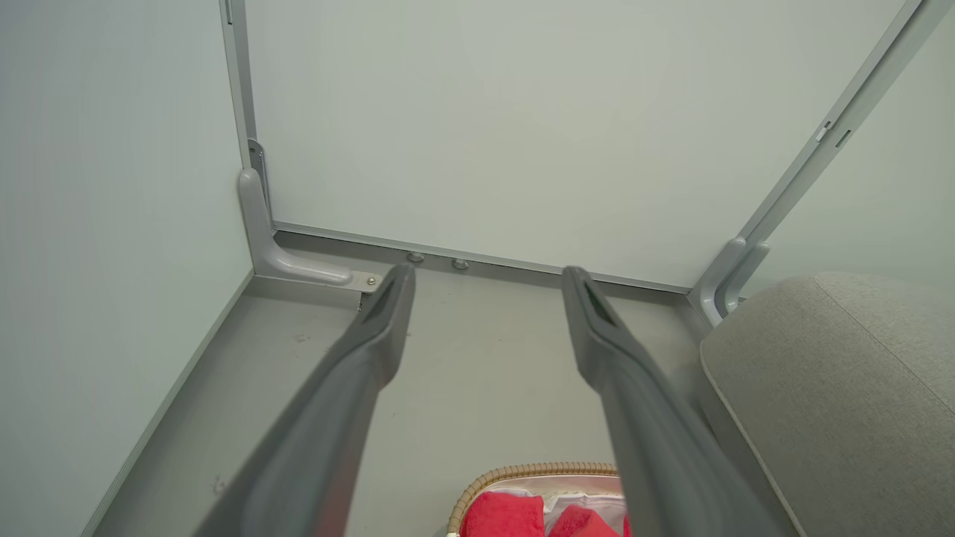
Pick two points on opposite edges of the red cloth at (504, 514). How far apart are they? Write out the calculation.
Physical span ~ 7.5 cm
Edges: (465, 514), (542, 514)
Span in pixels = 542 - 465 = 77 px
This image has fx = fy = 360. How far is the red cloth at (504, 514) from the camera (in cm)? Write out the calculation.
Distance = focal length * physical span / span in pixels = 360 * 7.5 / 77 = 35.1 cm
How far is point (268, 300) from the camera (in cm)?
65.1
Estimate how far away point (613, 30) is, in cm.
52.2
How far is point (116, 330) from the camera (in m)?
0.313
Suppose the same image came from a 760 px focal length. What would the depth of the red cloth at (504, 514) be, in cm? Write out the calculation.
Distance = focal length * physical span / span in pixels = 760 * 7.5 / 77 = 74.0 cm
